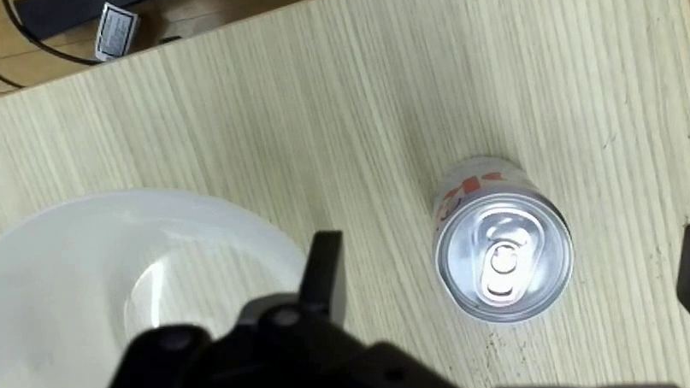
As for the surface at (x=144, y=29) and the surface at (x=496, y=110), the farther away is the surface at (x=144, y=29).
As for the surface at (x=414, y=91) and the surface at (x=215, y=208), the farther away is the surface at (x=414, y=91).
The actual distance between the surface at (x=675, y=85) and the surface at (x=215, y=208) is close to 9.6 inches.
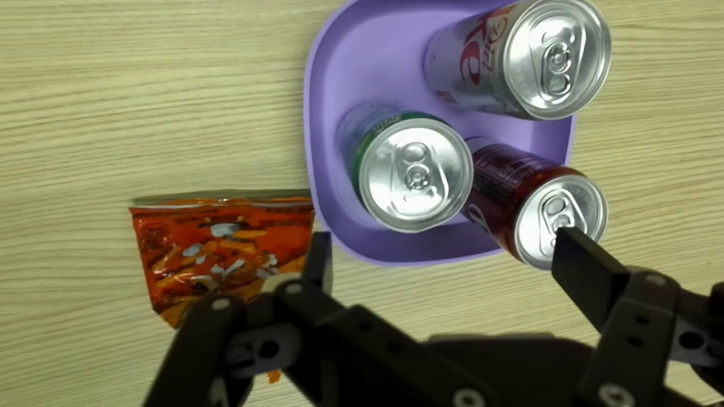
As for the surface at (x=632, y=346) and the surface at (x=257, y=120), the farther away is the surface at (x=257, y=120).
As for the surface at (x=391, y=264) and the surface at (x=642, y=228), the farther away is the surface at (x=642, y=228).
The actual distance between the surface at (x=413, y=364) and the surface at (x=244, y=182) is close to 9.0 inches.
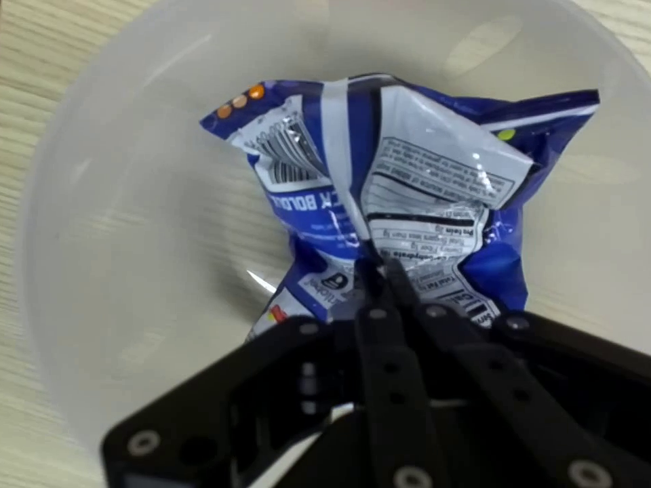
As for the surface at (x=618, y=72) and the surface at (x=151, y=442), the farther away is the surface at (x=618, y=72).
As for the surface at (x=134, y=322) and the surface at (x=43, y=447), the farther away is the surface at (x=43, y=447).
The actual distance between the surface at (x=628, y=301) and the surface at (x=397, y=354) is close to 7.6 inches.
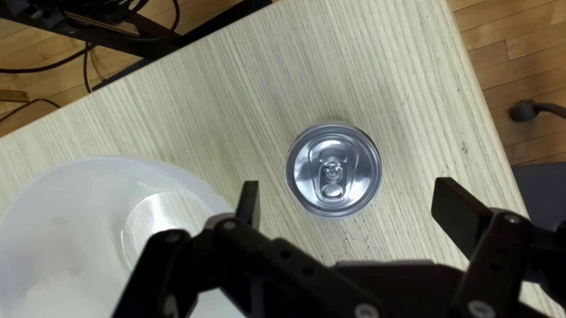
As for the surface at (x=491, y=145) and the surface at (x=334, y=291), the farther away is the surface at (x=491, y=145).
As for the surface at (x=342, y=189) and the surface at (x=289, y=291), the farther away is the surface at (x=342, y=189).
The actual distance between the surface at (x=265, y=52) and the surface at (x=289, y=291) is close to 9.2 inches.
